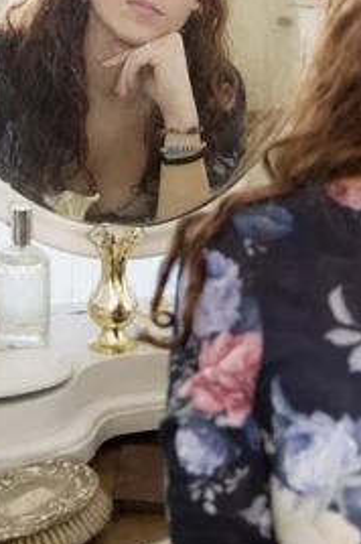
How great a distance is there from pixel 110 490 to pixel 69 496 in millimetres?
104

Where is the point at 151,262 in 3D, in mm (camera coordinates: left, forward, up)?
(32, 1335, 10)

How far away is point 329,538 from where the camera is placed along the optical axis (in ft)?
2.39

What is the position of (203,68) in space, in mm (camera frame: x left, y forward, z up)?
(-24, 1234, 205)

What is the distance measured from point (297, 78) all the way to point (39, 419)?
1.49 feet

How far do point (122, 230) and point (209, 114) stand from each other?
156 mm

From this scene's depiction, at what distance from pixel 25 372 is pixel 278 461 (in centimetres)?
39

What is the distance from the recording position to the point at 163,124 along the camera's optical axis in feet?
4.03

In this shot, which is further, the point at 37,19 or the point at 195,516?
the point at 37,19

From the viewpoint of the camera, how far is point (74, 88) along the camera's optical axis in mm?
1179

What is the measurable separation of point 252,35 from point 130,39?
14cm

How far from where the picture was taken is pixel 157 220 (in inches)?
49.5

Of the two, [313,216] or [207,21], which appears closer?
[313,216]

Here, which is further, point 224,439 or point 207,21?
point 207,21

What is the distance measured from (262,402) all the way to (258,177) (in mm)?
579

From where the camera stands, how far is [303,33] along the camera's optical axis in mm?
1280

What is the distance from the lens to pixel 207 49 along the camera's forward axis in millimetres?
1231

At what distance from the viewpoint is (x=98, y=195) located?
122 centimetres

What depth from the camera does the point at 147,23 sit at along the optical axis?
1188 millimetres

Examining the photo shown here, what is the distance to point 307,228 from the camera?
0.72 meters

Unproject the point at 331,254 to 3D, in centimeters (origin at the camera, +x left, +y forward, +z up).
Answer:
(-9, 72, 1)
